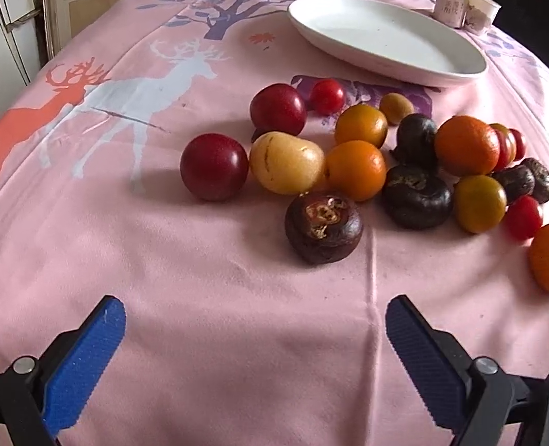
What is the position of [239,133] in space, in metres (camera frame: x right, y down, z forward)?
(-0.025, -0.065, 0.223)

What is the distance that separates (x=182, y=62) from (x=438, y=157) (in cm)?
25.6

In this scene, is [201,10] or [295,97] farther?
[201,10]

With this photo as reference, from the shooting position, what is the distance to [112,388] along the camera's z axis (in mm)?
112

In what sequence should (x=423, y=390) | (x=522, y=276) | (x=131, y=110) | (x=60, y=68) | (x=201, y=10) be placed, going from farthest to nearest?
(x=201, y=10) > (x=60, y=68) > (x=131, y=110) > (x=522, y=276) > (x=423, y=390)

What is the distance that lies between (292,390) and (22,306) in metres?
0.141

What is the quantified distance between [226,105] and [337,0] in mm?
293

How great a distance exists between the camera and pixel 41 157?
192 mm

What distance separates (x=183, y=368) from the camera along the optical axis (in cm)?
12.1

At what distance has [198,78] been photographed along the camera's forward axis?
268 mm

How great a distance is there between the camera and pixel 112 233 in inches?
6.40

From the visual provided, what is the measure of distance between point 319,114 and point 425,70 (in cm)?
11.1

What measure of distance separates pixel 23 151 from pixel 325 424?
0.909 ft

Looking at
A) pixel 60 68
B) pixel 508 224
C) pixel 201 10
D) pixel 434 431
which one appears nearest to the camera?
pixel 434 431

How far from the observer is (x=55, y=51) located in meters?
1.003

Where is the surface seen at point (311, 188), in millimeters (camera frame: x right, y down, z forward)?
(20, -19, 174)

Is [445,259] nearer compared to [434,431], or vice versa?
[434,431]

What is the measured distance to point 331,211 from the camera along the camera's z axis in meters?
0.159

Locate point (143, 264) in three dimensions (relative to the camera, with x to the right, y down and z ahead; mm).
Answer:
(-68, 22, 154)

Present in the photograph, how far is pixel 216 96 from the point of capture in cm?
25.1

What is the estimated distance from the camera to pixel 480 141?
160mm

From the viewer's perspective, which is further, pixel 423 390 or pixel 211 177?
pixel 211 177

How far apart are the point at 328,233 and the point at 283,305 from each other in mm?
41
